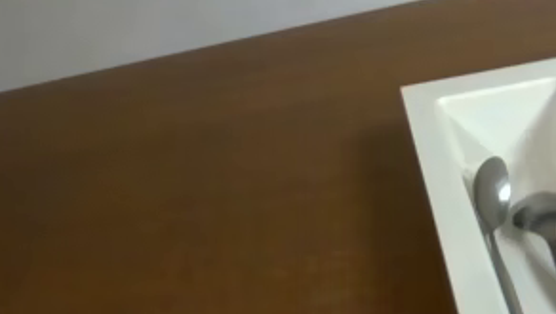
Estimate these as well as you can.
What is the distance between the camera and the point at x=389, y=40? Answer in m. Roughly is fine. around 0.54m
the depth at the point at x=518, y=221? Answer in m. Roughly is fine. around 0.32m
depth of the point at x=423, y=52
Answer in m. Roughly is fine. around 0.51m
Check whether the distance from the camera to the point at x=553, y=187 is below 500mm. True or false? true
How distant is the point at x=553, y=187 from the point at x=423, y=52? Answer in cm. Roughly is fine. around 20cm
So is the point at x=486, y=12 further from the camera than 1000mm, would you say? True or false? false
